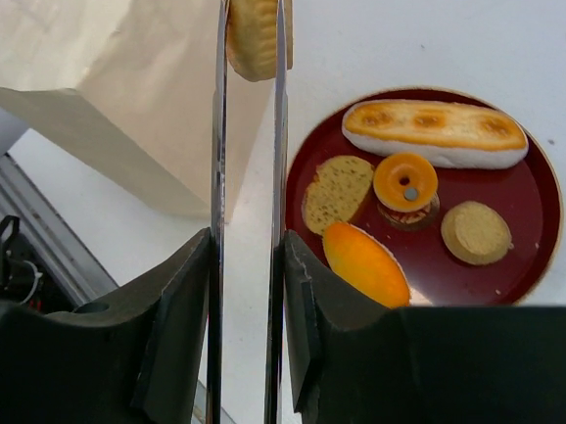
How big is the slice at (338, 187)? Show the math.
Physical span ≈ 10.8 cm
Edge pixels: (316, 233), (355, 156)
Apparent span = √((355 − 316)² + (233 − 156)²) = 86 px
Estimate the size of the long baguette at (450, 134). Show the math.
Physical span ≈ 20.6 cm
Edge pixels: (342, 125), (527, 142)
Apparent span = √((527 − 342)² + (142 − 125)²) = 186 px
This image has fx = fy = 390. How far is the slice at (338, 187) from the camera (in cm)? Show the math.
Depth = focal length × physical span ÷ apparent span = 390 × 10.8 ÷ 86 = 49.0 cm
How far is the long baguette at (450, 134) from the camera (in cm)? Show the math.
Depth = focal length × physical span ÷ apparent span = 390 × 20.6 ÷ 186 = 43.2 cm
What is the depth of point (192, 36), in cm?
34.0
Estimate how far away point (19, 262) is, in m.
0.541
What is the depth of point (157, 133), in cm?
32.6
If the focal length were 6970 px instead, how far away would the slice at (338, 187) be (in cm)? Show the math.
Depth = focal length × physical span ÷ apparent span = 6970 × 10.8 ÷ 86 = 875.3 cm
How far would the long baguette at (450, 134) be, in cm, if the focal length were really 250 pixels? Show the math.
Depth = focal length × physical span ÷ apparent span = 250 × 20.6 ÷ 186 = 27.7 cm
